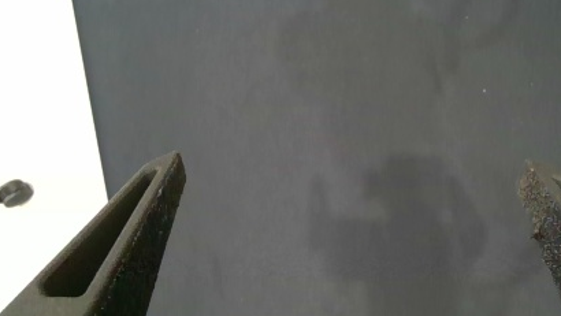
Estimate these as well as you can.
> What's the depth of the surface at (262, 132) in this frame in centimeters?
35.8 centimetres
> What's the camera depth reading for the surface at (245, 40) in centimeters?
35.8 centimetres
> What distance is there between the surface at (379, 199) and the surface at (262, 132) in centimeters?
10.7 centimetres
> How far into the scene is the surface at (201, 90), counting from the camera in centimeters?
37.0 centimetres
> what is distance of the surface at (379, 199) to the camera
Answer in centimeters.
33.5 centimetres
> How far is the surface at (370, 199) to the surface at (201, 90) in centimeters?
16.1 centimetres
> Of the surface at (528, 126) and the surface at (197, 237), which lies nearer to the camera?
The surface at (528, 126)
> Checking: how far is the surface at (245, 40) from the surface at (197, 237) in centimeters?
16.7 centimetres
